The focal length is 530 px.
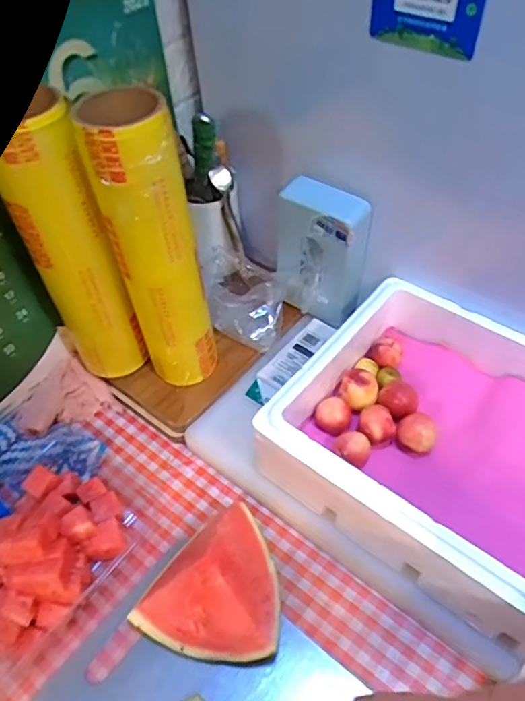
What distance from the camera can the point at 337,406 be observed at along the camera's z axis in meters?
0.639

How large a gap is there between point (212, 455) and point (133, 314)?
0.208 metres

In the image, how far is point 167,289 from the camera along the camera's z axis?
0.616 m

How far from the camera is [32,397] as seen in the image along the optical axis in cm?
75.5

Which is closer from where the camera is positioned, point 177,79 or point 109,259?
point 109,259

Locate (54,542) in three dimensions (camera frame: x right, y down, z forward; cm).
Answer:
(-22.2, 20.5, 57.2)

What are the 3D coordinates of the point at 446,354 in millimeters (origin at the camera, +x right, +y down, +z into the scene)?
(241, 6, 699)

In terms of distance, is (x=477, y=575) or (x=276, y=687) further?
(x=276, y=687)

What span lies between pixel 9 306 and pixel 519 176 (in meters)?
0.631

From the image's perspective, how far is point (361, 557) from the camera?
0.583m

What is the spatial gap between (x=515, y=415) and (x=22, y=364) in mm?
632

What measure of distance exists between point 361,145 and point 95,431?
517mm

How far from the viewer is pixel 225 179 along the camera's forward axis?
74.6cm

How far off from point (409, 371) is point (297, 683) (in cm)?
37.0

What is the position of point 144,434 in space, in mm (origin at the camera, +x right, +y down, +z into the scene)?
(-163, 116, 737)

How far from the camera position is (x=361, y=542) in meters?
0.577

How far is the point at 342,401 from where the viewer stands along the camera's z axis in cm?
63.9

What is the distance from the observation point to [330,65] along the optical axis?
61.8 cm

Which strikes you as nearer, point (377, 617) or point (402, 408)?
point (377, 617)

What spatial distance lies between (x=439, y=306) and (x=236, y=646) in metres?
0.452

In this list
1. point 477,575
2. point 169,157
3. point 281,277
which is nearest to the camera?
point 477,575

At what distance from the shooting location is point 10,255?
671mm

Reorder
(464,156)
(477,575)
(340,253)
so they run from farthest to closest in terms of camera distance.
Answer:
(340,253)
(464,156)
(477,575)
